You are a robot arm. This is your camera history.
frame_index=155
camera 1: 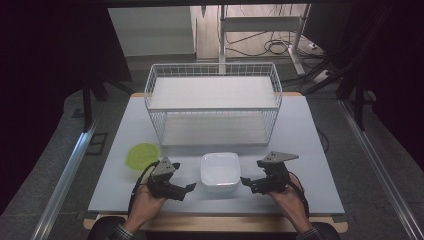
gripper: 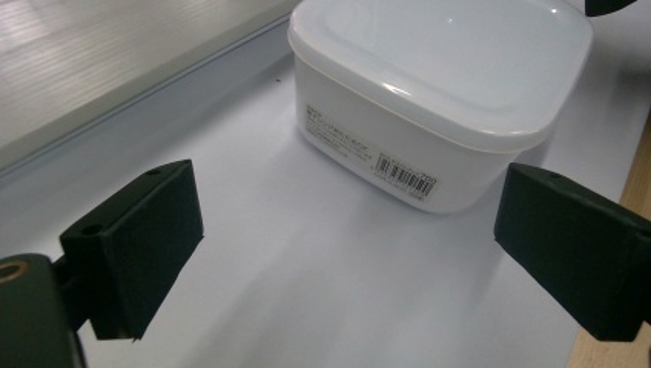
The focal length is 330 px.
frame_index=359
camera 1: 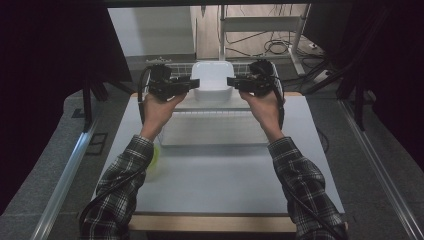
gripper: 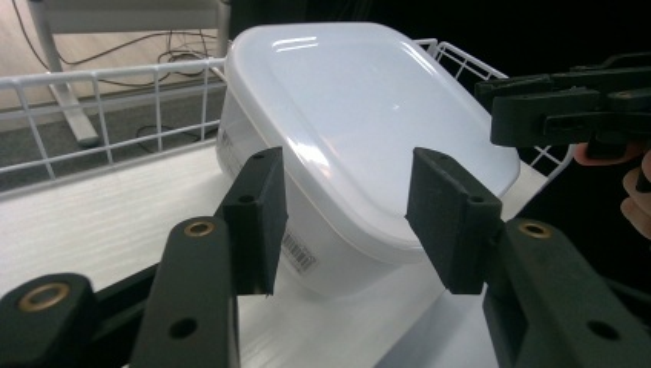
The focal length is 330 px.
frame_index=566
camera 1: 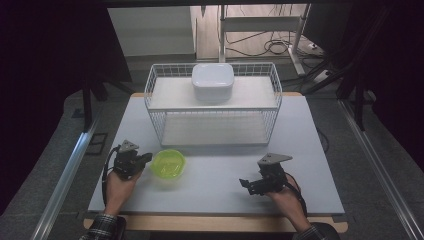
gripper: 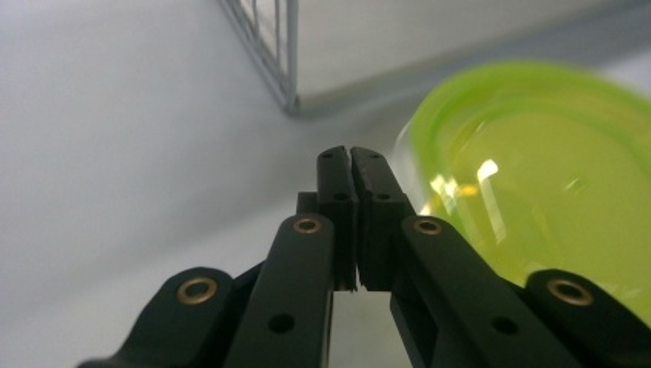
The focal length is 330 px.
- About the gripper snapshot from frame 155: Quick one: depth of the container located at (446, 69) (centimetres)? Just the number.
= 13.1
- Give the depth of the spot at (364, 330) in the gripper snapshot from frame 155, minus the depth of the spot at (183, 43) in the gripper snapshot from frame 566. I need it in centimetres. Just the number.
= -7.3
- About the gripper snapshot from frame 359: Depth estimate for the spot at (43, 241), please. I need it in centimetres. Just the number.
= 32.8
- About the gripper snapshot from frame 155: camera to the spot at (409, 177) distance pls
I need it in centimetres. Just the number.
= 14.9
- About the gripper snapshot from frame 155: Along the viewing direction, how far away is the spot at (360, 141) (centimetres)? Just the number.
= 15.2
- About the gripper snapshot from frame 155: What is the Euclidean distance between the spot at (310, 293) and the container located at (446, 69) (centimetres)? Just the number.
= 10.5
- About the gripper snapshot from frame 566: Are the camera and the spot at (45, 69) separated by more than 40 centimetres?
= No.
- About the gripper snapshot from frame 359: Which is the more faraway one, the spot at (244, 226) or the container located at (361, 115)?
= container located at (361, 115)
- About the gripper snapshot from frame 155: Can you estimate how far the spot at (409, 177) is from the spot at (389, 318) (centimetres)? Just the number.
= 6.0
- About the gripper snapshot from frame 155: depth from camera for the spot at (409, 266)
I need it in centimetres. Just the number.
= 14.8
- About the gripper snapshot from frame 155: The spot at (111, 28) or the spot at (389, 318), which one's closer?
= spot at (389, 318)
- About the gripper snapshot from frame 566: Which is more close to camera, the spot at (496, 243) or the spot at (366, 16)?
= spot at (496, 243)
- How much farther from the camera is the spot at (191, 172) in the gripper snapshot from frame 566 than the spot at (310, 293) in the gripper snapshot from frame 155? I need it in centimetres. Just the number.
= 2.2
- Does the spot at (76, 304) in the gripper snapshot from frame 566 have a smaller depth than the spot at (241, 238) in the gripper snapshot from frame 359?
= No.
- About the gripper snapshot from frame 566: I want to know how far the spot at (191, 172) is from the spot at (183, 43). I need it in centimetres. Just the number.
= 9.5
